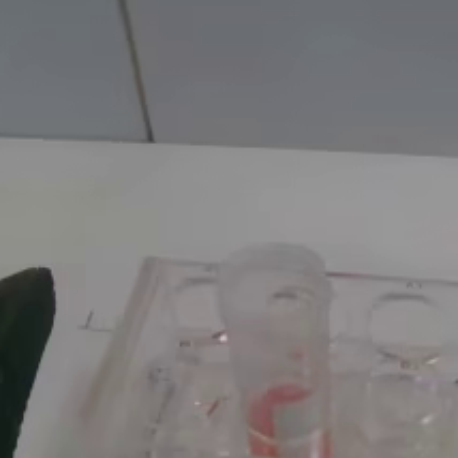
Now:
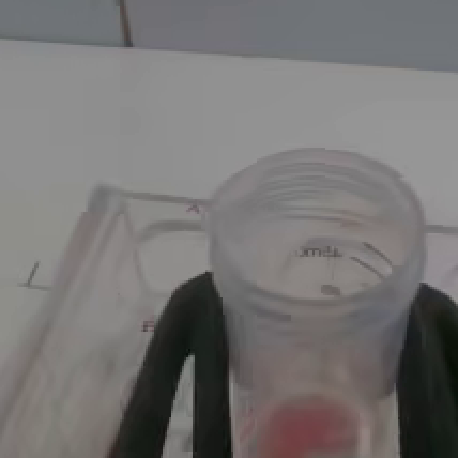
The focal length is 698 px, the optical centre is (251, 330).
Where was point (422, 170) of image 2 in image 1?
[355, 229]
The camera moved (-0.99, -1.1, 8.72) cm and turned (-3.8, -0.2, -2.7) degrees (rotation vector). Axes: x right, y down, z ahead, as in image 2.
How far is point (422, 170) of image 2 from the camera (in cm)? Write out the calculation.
In image 1: (355, 229)
Lens distortion: small
With the camera's turn undone = (355, 229) rotated by (3.8, 0.2, 2.7) degrees = (365, 186)
Disparity in x = 365 - 422 = -57 px
Pixels from centre = 365 - 251 = 114 px
Depth = (focal length * move right - pixels from centre * move ahead) / disparity = (698 * (-0.99) - 114 * 8.72) / (-57) = (-691.02 - 994.08) / (-57) = -1685.1 / (-57) = 29.6 cm
